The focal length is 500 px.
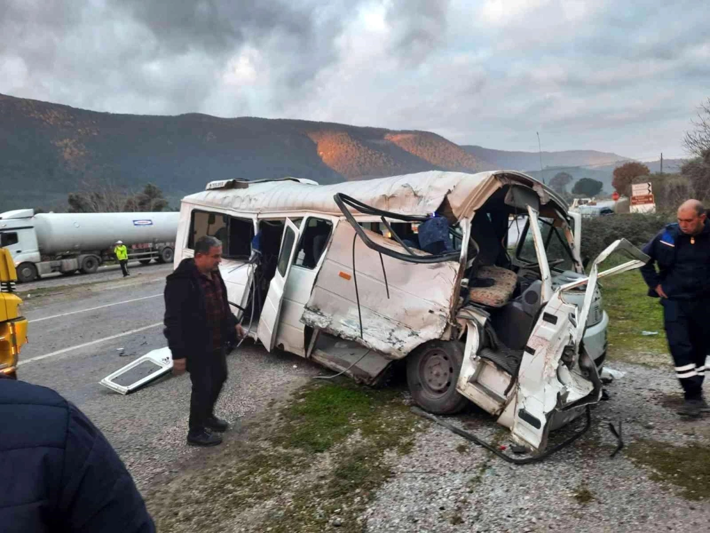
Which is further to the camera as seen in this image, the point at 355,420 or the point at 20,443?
the point at 355,420

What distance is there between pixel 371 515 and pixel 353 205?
9.59 feet

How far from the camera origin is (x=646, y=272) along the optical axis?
4.55 meters

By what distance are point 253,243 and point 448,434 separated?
3.91 m

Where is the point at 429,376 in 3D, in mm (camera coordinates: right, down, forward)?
(704, 1041, 4742)

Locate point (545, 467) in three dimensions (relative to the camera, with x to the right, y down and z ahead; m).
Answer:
(1.40, 1.47, 3.67)

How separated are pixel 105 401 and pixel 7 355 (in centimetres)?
124

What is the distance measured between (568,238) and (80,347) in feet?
24.6

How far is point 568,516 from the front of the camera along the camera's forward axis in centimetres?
308

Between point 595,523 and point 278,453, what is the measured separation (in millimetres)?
2337

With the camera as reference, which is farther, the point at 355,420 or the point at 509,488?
the point at 355,420

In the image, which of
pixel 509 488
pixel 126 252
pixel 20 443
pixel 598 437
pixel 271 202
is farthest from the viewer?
pixel 126 252

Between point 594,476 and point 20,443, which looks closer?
point 20,443

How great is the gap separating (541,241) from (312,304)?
8.02 ft

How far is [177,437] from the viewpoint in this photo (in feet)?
14.8

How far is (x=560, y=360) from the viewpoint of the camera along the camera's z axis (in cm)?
373

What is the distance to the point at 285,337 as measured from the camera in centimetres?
618

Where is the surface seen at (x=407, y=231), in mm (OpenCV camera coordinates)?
(599, -398, 5660)

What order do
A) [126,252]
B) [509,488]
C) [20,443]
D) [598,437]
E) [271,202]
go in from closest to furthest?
[20,443]
[509,488]
[598,437]
[271,202]
[126,252]

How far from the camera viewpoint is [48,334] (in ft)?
30.6

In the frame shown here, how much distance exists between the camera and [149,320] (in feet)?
32.6

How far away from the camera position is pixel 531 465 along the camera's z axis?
370 centimetres

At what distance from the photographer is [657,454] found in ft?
12.2
